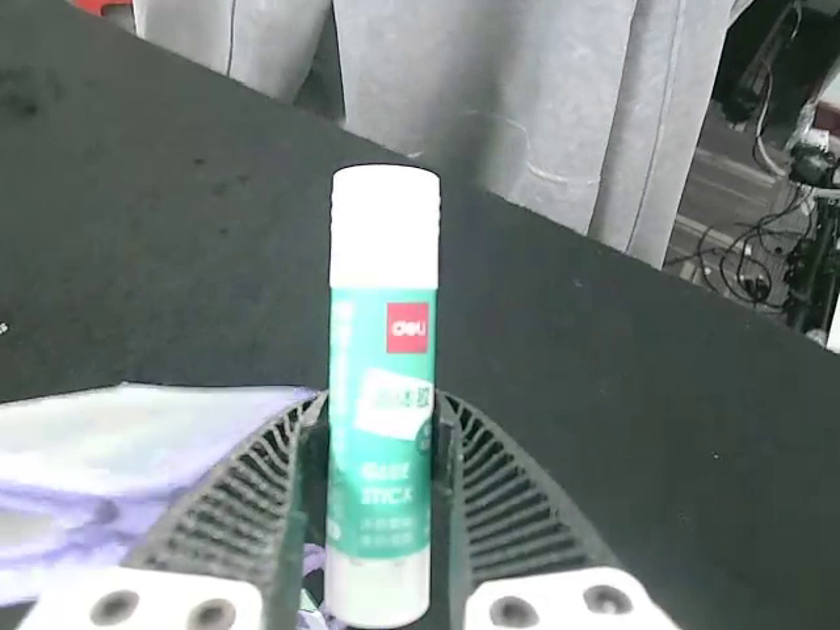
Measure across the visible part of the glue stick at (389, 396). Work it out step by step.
Actual span ≈ 2.2 cm
Endpoints: (328, 395), (433, 398)
Span in the image = √((433 − 328)² + (398 − 395)²) = 105 px
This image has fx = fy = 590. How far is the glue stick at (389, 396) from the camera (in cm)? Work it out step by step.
Depth = focal length × actual span ÷ span in the image = 590 × 2.2 ÷ 105 = 12.4 cm
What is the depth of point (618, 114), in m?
0.614
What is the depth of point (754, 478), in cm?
34.2
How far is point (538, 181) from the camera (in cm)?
67.7
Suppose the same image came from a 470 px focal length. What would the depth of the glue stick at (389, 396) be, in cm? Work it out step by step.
Depth = focal length × actual span ÷ span in the image = 470 × 2.2 ÷ 105 = 9.8 cm
